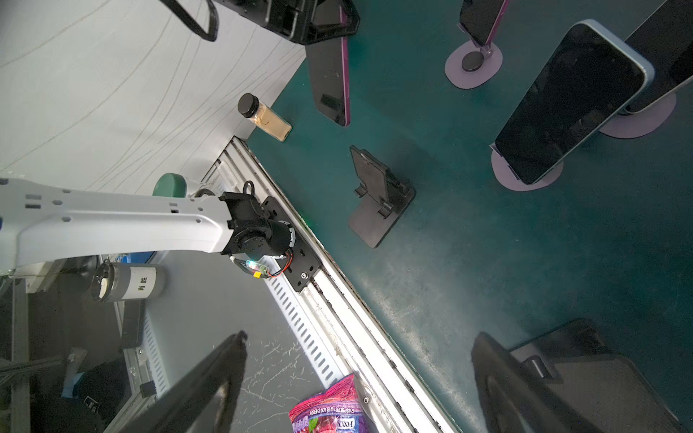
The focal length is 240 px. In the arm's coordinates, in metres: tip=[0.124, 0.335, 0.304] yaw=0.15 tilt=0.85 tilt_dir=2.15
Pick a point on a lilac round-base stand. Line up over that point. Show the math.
Lilac round-base stand: at (467, 80)
Where the gripper would land: (443, 306)
Error right in the picture: about 0.071 m
Error up in the picture: about 0.334 m
Picture right, in the arm's axes = (cos(yaw), sin(yaw)) = (cos(0.15), sin(0.15)) = (0.989, 0.149)
Picture up, in the arm's axes = (-sin(yaw), cos(yaw)) = (-0.149, 0.989)
Move = error right * picture right + error up * picture up = 0.071 * (0.989, 0.149) + 0.334 * (-0.149, 0.989) = (0.020, 0.341) m
Target = tip + move = (0.124, 0.335) + (0.020, 0.341) = (0.144, 0.676) m
Length of the move = sqrt(0.020^2 + 0.341^2) = 0.342 m
Lined up before the move (within 0.02 m)? 0.342 >= 0.02, so no
